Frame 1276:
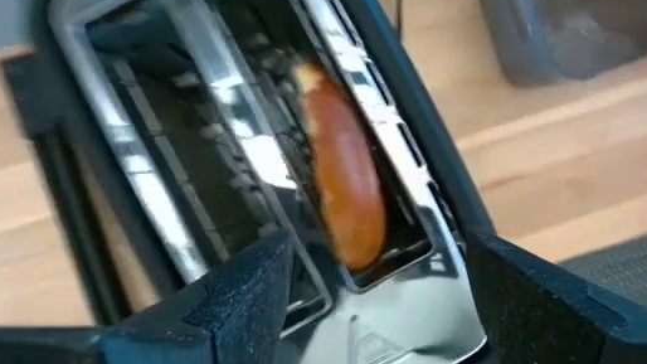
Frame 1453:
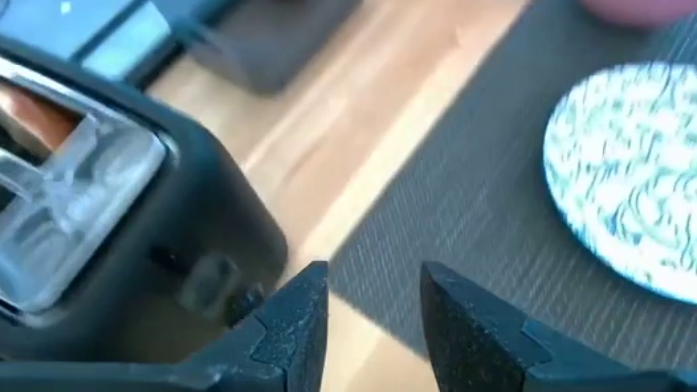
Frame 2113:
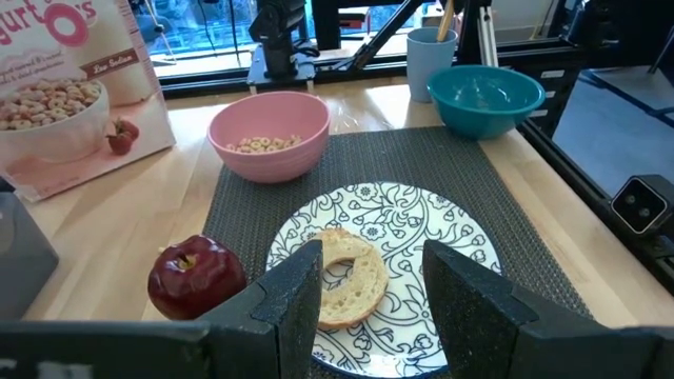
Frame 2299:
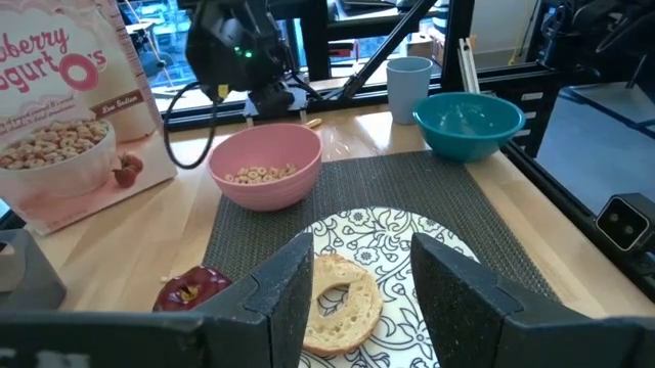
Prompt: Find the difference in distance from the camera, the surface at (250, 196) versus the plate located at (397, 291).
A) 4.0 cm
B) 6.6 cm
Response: B

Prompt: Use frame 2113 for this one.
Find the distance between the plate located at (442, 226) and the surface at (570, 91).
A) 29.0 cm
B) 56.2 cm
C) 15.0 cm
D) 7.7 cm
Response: B

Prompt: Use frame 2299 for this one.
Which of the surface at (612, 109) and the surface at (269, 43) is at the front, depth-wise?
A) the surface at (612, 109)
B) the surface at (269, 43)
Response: B

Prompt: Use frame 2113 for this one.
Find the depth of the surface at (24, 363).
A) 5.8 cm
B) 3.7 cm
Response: B

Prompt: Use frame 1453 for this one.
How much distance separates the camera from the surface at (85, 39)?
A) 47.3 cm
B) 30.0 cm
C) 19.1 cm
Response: A

